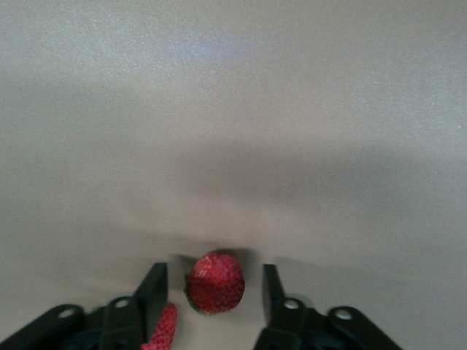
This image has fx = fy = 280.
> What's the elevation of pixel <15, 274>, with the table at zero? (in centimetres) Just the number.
0.0
